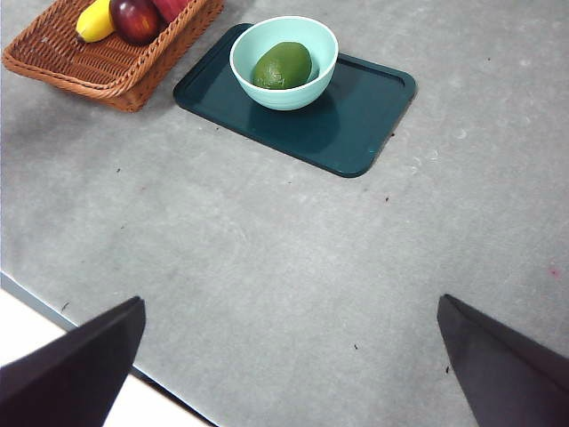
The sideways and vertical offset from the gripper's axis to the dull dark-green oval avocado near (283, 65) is 10mm to the left and 63mm up.
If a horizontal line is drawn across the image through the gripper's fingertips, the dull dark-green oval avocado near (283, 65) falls above it.
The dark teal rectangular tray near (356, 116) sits 373mm from the gripper's fingertips.
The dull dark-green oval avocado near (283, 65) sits 371mm from the gripper's fingertips.
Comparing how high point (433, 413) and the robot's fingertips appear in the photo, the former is lower.
